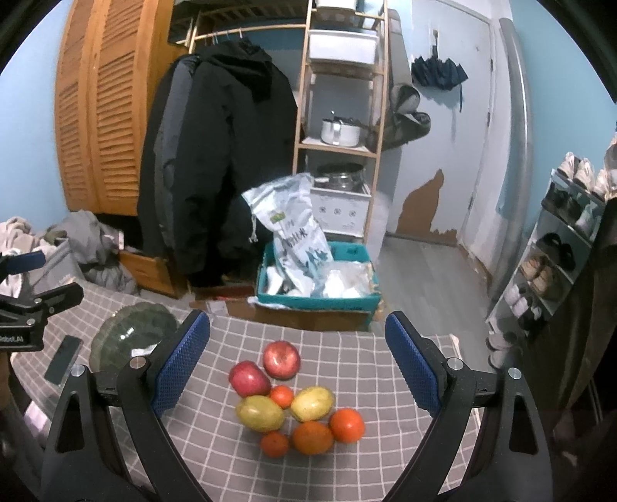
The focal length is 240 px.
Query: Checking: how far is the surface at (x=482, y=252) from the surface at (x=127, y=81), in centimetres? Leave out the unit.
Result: 225.9
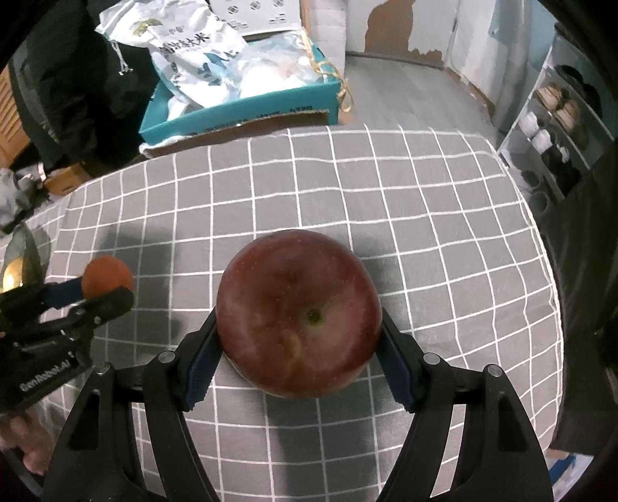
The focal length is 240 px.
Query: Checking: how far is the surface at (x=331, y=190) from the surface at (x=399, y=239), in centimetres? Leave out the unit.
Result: 7.4
